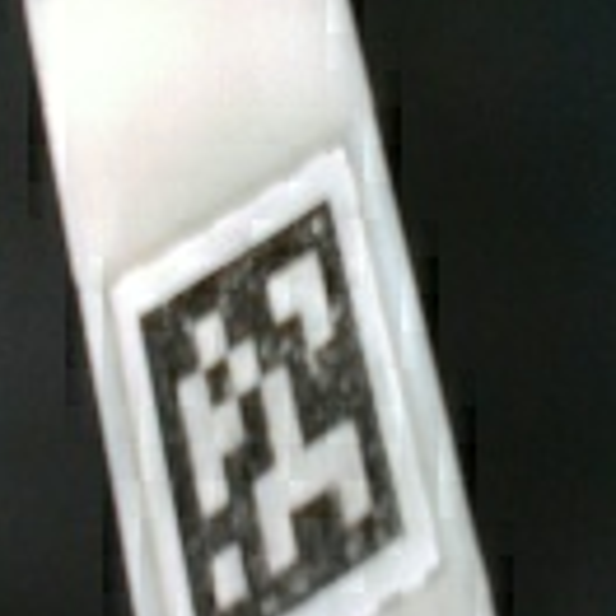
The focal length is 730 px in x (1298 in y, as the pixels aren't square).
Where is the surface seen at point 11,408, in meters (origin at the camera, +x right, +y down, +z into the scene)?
(-0.037, 0.007, 0.091)

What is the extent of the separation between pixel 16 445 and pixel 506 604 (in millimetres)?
63

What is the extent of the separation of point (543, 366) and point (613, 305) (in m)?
0.012

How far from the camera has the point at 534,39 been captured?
0.110 m

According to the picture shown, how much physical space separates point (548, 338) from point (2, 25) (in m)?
0.078

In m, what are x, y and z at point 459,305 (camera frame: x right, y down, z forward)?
(0.021, 0.000, 0.100)

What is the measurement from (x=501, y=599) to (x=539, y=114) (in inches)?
1.58

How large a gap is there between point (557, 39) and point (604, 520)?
0.132ft

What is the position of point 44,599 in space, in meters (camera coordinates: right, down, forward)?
(-0.032, 0.020, 0.088)

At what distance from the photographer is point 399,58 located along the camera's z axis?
0.106 m

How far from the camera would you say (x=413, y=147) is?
0.339 ft

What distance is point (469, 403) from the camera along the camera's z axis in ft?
0.321

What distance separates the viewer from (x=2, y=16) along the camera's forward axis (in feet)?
0.328

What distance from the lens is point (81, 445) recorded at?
91 mm

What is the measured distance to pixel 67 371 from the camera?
0.093m

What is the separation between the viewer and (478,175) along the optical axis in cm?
10.5

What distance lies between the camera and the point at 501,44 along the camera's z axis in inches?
4.30
